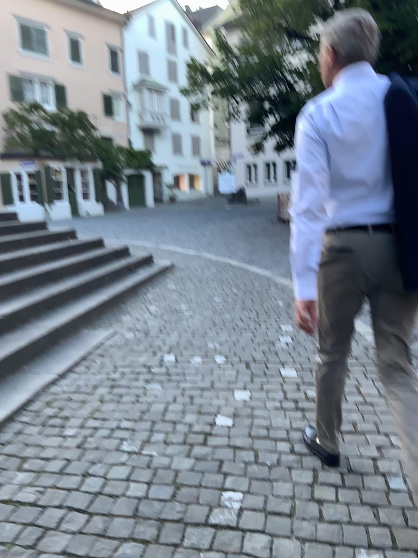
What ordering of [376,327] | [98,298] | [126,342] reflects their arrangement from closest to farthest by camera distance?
[376,327] < [126,342] < [98,298]

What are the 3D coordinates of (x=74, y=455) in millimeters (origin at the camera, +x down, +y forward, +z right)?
(862, 2201, -634)

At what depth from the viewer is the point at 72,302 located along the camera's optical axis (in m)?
4.46

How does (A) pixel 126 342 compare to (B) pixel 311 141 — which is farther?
(A) pixel 126 342

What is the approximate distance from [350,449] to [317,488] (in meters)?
0.36

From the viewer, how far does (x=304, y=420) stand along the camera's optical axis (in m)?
2.51

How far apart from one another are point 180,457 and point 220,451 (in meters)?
0.19

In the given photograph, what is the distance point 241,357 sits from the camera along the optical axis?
3406 millimetres

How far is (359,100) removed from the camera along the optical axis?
156 centimetres

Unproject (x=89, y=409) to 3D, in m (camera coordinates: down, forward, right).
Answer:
(0.78, 2.65, -0.68)

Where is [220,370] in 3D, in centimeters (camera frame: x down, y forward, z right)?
(67, 318, 8)

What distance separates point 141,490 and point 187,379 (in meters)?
1.14

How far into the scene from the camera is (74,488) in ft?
6.45

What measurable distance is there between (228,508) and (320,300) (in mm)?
902

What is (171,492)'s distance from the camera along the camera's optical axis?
6.32 ft

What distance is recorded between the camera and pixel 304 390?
113 inches

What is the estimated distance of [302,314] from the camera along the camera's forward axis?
4.83 feet

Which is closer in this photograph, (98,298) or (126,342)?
(126,342)

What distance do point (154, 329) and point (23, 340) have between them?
1112mm

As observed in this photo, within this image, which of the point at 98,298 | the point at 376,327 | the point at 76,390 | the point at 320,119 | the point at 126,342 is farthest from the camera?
the point at 98,298

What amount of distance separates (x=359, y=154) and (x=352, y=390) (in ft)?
5.66

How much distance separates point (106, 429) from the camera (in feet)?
7.98
